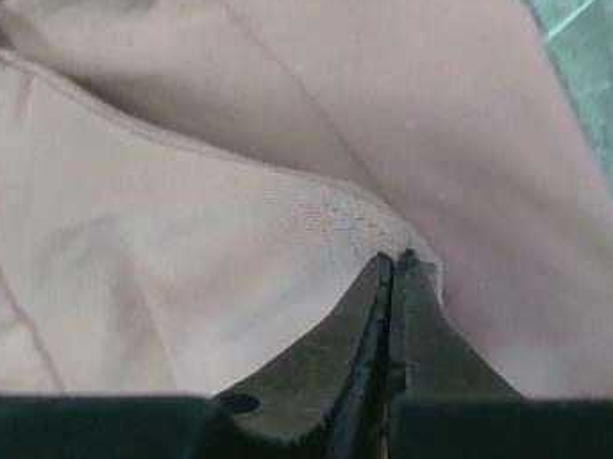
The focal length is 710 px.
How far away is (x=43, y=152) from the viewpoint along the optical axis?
22.1 centimetres

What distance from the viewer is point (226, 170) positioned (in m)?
0.20

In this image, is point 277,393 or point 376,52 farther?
point 376,52

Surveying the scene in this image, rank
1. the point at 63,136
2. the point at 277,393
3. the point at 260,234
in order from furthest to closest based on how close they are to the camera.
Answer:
1. the point at 63,136
2. the point at 260,234
3. the point at 277,393

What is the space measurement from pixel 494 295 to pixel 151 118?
0.13 meters

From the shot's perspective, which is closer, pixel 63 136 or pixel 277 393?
pixel 277 393

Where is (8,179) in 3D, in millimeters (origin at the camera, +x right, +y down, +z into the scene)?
(-89, -16, 228)

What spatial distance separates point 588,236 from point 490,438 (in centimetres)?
22.4

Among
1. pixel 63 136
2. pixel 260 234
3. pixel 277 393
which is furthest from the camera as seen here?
pixel 63 136

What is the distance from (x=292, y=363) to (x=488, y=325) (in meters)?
0.17

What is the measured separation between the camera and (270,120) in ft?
0.73

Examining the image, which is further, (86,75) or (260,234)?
(86,75)

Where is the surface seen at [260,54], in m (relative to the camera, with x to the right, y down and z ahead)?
(-0.014, -0.053, 0.214)

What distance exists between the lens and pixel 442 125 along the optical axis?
0.22m

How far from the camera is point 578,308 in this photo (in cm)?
24.6

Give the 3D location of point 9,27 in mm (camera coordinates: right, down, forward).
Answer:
(-86, -59, 216)

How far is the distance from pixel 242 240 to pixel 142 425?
0.16 m

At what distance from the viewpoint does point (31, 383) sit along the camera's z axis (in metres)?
0.25

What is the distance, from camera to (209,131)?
22.4 centimetres

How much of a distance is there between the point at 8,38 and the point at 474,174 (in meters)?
0.15

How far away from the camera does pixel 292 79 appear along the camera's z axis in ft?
0.71

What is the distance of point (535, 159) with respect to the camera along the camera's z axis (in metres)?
0.23
